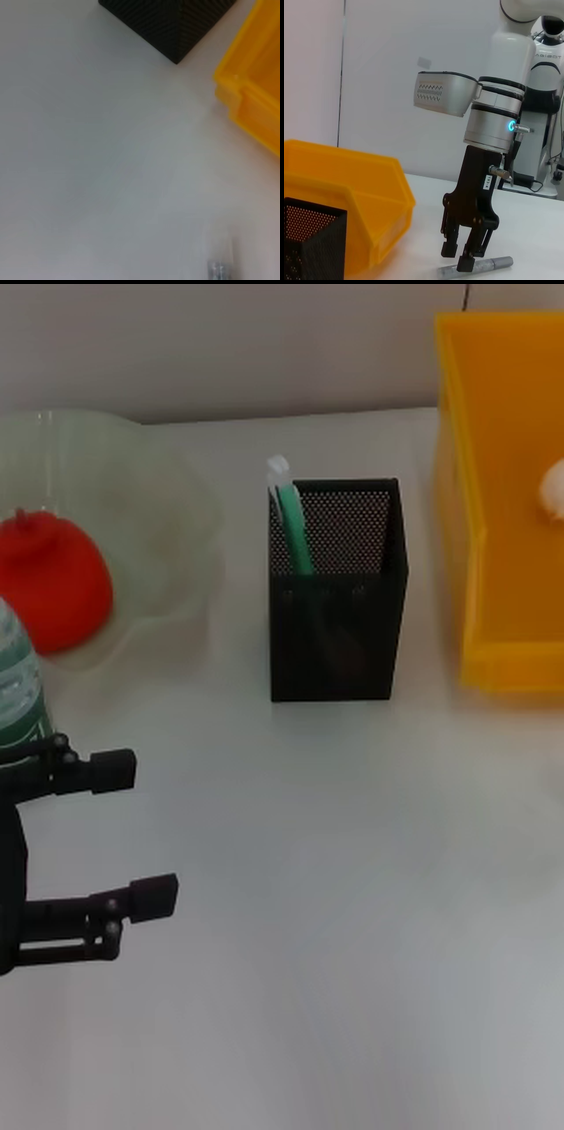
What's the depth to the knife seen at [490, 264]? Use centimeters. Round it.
47 cm

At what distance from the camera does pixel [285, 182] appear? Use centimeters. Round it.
41 cm

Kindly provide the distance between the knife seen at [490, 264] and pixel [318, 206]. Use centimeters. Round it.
24 cm

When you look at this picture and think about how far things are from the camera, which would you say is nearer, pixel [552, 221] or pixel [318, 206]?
pixel [318, 206]

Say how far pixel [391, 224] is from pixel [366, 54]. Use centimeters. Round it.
50 cm

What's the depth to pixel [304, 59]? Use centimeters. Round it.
70 cm

